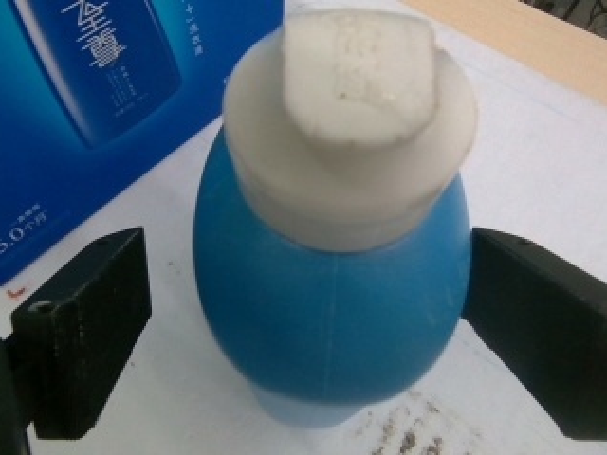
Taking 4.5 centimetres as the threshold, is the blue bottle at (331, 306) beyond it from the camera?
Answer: Yep.
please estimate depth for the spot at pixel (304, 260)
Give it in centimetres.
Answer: 6.3
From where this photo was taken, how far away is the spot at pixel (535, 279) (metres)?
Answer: 0.081
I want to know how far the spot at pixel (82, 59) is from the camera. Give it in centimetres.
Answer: 17.8
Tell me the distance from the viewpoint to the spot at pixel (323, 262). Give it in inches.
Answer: 2.5
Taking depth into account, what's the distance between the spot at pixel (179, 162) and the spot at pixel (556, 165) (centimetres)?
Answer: 24.5
